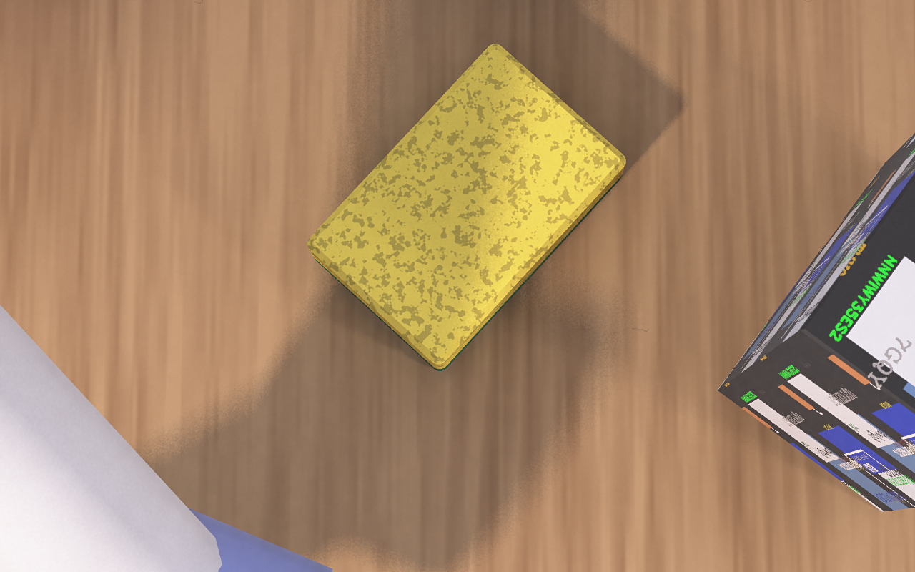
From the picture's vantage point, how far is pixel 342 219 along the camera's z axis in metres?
0.62

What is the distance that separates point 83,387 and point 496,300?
135mm

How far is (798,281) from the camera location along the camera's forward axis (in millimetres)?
636

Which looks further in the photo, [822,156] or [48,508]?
[822,156]

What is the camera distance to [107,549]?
1.624 ft

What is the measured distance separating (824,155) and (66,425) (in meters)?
0.28

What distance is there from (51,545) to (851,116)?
0.30m

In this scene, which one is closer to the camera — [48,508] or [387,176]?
[48,508]

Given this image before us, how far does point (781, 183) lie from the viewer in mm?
650

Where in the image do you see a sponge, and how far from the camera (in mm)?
(467, 206), 624 mm

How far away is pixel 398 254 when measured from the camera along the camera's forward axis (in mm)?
622

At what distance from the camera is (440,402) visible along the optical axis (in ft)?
2.11

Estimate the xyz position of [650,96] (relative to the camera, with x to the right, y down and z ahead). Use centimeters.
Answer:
(6.2, -6.1, 65.4)

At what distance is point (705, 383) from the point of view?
2.105 ft

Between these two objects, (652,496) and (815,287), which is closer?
(815,287)

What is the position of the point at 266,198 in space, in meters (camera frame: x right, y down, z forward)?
(-0.061, -0.028, 0.652)

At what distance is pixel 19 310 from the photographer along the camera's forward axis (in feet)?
2.13

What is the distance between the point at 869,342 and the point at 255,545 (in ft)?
0.58
